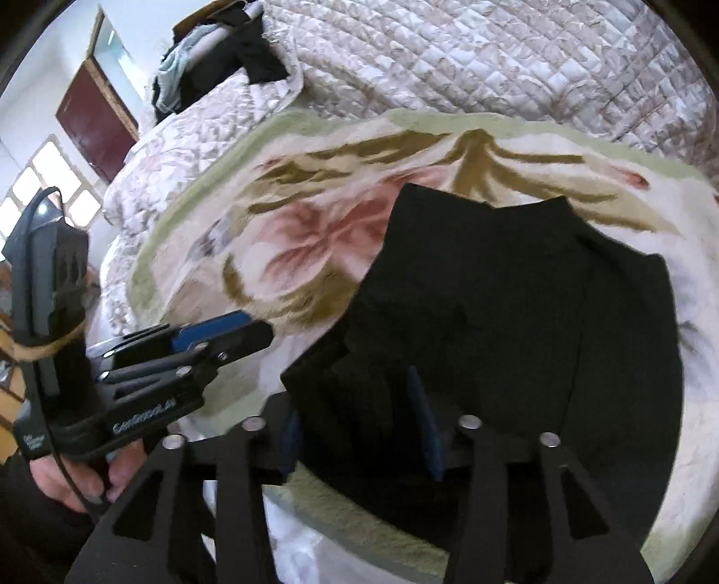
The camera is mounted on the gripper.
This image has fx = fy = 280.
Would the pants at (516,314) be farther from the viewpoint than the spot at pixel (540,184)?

no

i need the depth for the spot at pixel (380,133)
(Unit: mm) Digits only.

322

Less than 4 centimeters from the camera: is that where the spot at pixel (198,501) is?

no

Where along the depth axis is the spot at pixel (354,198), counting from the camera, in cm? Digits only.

28.4

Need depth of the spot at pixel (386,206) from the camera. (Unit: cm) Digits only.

23.9

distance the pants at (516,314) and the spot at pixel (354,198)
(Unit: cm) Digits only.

21.2

